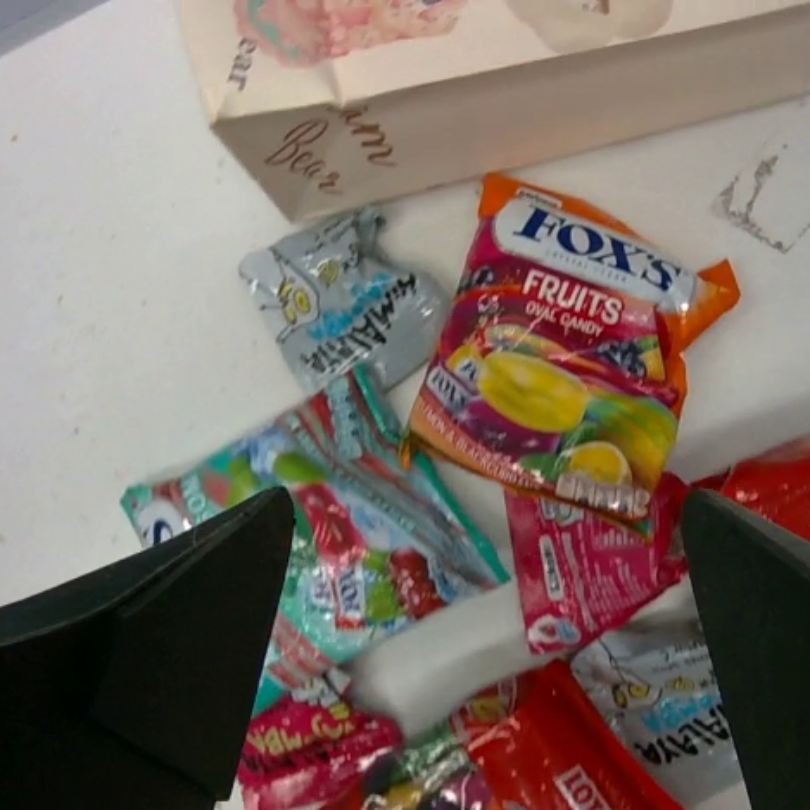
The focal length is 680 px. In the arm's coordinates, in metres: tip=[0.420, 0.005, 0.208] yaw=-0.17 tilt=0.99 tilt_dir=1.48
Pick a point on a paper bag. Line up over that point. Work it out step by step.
Paper bag: at (496, 71)
Going straight down, the gripper lands at: (531, 501)
Error right in the image ≈ -0.008 m
Error up in the image ≈ 0.161 m
Image right, in the arm's axes = (cos(yaw), sin(yaw)) = (cos(-0.17), sin(-0.17)) = (0.986, -0.169)
Image up, in the arm's axes = (-sin(yaw), cos(yaw)) = (0.169, 0.986)
Move = error right · image right + error up · image up = -0.008 · (0.986, -0.169) + 0.161 · (0.169, 0.986) = (0.019, 0.160) m
New position = tip + move = (0.420, 0.005) + (0.019, 0.160) = (0.439, 0.165) m
Distance to move = √(0.019² + 0.160²) = 0.161 m
Already lined up (within 0.02 m)? 0.161 ≥ 0.02, so no
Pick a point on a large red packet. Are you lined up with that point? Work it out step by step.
Large red packet: at (565, 779)
Going straight down, the gripper lands at: (531, 501)
Error right in the image ≈ 0.014 m
Error up in the image ≈ -0.114 m
Image right, in the arm's axes = (cos(yaw), sin(yaw)) = (cos(-0.17), sin(-0.17)) = (0.986, -0.169)
Image up, in the arm's axes = (-sin(yaw), cos(yaw)) = (0.169, 0.986)
Move = error right · image right + error up · image up = 0.014 · (0.986, -0.169) + (-0.114) · (0.169, 0.986) = (-0.005, -0.115) m
New position = tip + move = (0.420, 0.005) + (-0.005, -0.115) = (0.415, -0.110) m
Distance to move = √((-0.005)² + (-0.115)²) = 0.115 m
Lined up (within 0.02 m)? 0.115 ≥ 0.02, so no
